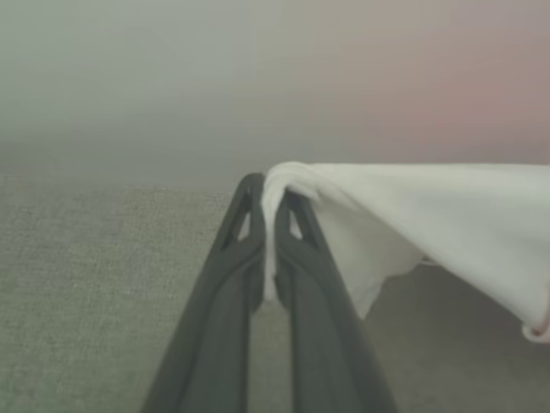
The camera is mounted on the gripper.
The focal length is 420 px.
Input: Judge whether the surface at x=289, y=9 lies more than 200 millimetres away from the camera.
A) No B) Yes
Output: B
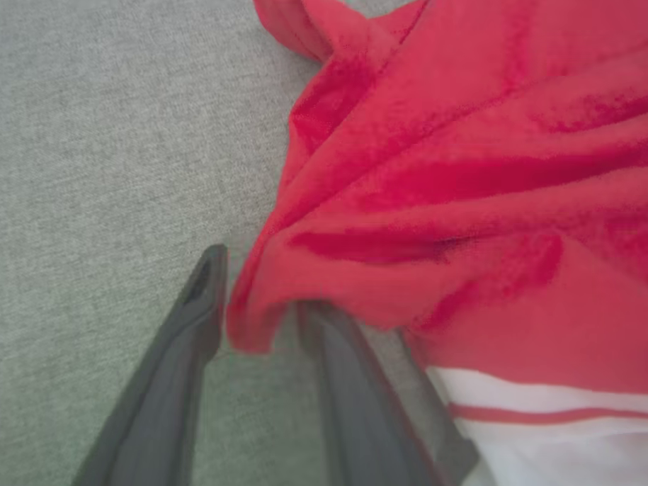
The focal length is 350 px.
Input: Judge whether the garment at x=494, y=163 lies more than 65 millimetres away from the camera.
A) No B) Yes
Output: B
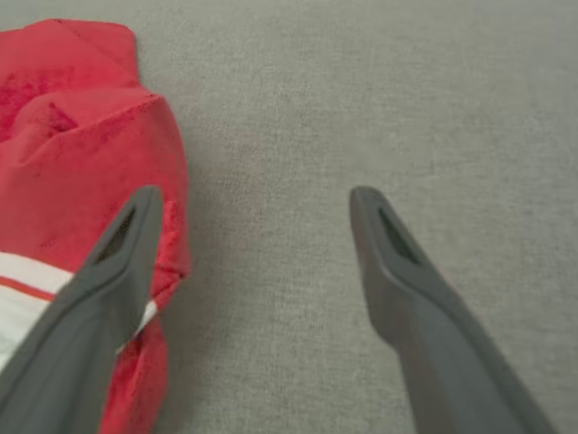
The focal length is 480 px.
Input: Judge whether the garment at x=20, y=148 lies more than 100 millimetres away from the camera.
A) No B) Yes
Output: B
